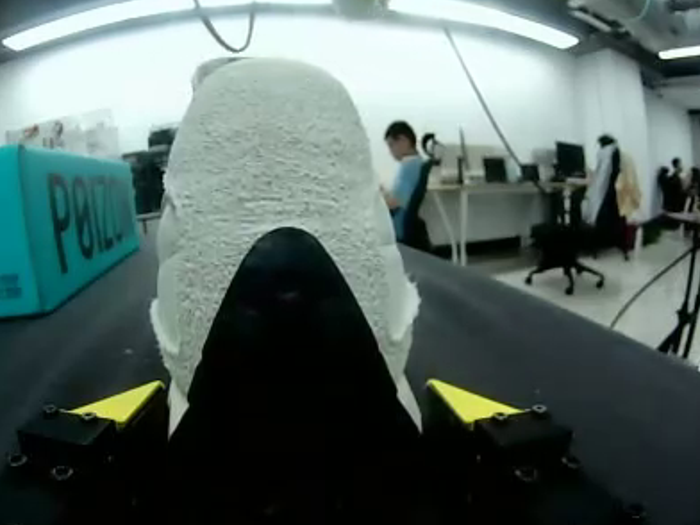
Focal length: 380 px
farther of the surface at column 166, row 9 and the surface at column 302, row 297:
surface at column 166, row 9
viewer distance to the surface at column 556, row 191 (feet):
11.5
closest between the surface at column 450, row 299 and the surface at column 456, row 13:
surface at column 450, row 299
distance camera to the surface at column 99, row 70 (feet):
8.1
